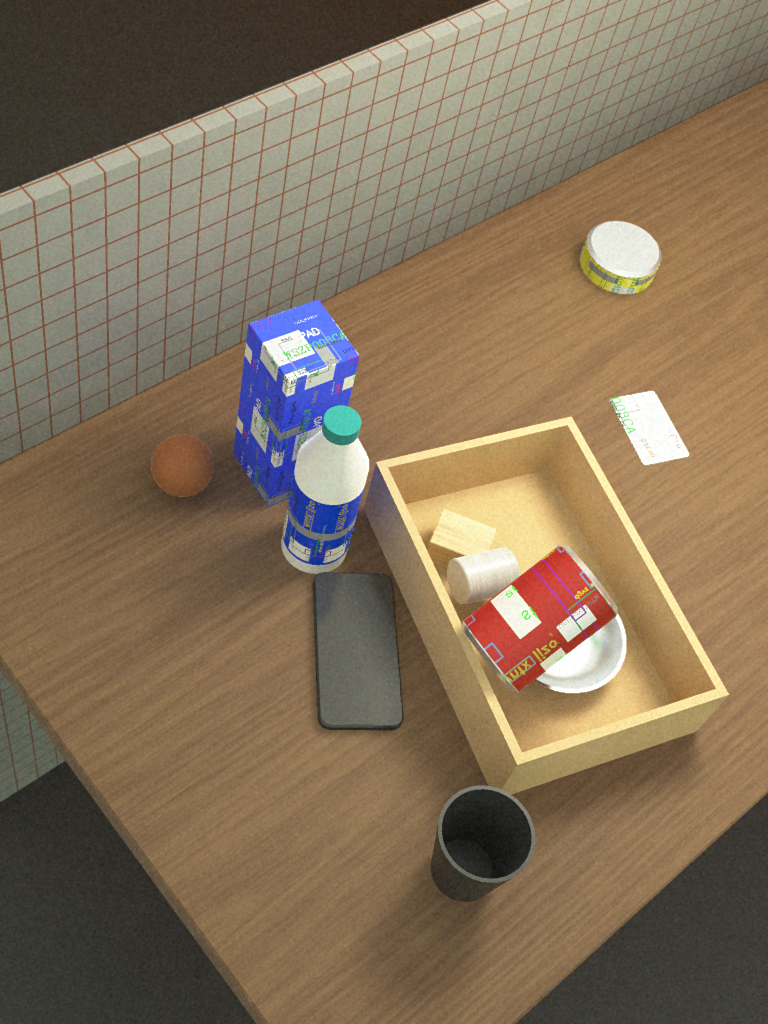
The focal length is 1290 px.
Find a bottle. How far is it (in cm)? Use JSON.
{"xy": [325, 494], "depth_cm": 105.8}
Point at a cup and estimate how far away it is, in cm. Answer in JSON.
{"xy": [480, 842], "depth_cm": 103.8}
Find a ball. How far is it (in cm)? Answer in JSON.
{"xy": [182, 465], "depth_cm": 114.0}
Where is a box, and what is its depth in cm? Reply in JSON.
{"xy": [289, 392], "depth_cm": 105.4}
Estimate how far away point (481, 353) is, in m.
1.341
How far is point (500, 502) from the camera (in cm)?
123.5
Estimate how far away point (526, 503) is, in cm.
124.0
